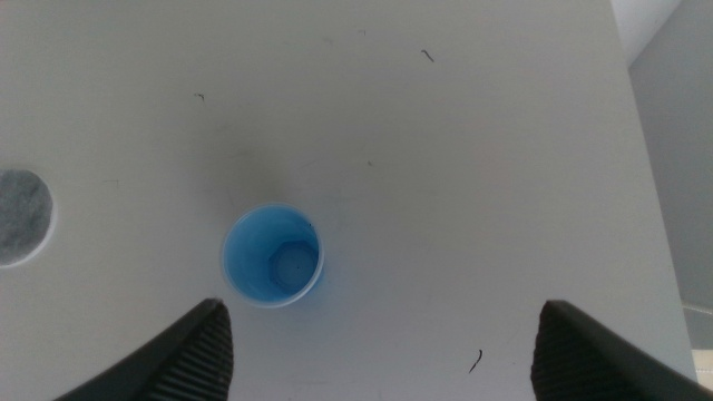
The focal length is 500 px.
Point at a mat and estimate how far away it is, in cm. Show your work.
Position in the image: (20, 215)
Opposite edges: (28, 170), (28, 260)
Size in the image = 260 - 170 = 90 px
True size ≈ 7.9 cm
Depth = focal length × true size / size in the image = 500 × 7.9 / 90 = 43.9 cm
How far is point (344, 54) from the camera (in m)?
0.475
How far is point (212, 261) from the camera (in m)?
0.432
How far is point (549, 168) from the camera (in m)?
0.426
